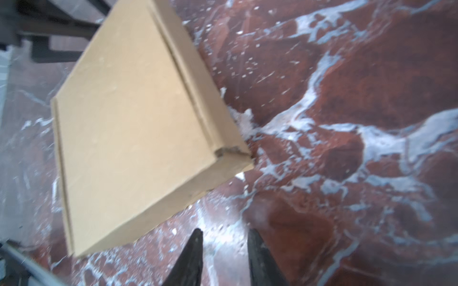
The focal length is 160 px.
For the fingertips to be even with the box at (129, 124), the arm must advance 4.5 centimetres.
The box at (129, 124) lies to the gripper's left.
